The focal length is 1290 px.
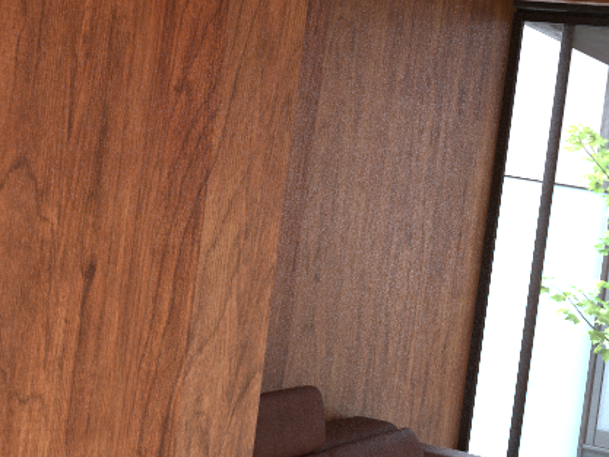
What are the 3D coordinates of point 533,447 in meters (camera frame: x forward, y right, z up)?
(5.72, 1.03, -0.98)

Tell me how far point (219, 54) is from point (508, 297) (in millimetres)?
3679

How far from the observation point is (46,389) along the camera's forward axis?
80.6 inches

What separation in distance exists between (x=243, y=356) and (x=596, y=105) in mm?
3468

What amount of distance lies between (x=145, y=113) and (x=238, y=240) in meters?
0.39

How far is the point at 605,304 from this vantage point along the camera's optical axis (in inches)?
219

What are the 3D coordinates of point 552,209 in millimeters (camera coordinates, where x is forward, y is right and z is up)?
(5702, 1106, 85)

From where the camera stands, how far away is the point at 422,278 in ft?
17.4

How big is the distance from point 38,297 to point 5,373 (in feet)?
0.41

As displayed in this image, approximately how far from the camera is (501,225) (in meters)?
5.82

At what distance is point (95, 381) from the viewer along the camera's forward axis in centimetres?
215

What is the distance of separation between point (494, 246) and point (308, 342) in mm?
1583

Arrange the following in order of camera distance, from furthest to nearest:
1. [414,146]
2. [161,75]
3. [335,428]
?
1. [414,146]
2. [335,428]
3. [161,75]

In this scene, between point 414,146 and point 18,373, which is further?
point 414,146

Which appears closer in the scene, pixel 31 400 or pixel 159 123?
pixel 31 400

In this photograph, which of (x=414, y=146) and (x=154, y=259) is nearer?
(x=154, y=259)

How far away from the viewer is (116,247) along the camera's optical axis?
7.05 ft

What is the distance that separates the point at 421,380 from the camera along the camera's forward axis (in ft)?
17.8

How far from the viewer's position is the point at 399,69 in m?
4.86

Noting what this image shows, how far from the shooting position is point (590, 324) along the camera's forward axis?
18.4 ft

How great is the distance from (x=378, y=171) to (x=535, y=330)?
1354mm

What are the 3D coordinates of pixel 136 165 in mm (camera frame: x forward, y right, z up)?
(2169, -274, 103)

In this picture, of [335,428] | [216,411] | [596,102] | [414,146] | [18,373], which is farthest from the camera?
[596,102]
